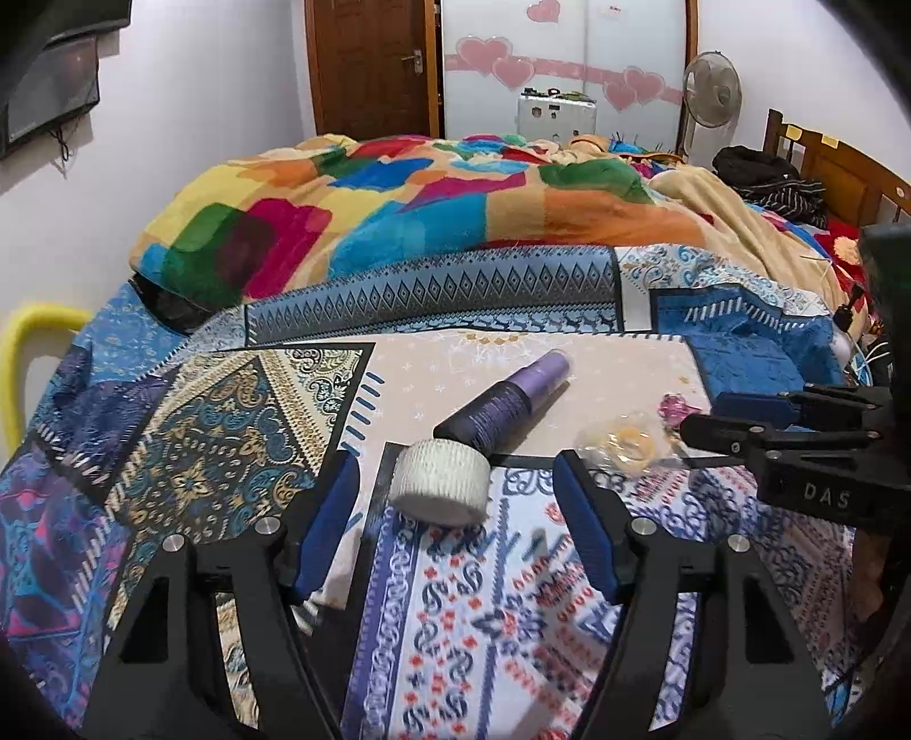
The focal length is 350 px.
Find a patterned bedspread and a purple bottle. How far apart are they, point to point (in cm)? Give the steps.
Patterned bedspread: pixel (479, 598), depth ≈ 11.5 cm
Purple bottle: pixel (507, 407), depth ≈ 15.2 cm
Gap across the image ≈ 7.4 cm
Depth gap = 15.2 - 11.5 = 3.7 cm
Straight-line distance = sqrt(gap across the image^2 + depth gap^2) = sqrt(7.4^2 + 3.7^2) = 8.3 cm
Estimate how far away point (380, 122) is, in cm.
200.3
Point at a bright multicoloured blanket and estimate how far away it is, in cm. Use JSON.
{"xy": [399, 211], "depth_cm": 35.2}
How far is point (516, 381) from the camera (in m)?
0.17
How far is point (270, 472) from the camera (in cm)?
15.9
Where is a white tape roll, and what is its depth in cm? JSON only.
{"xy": [442, 481], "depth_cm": 11.7}
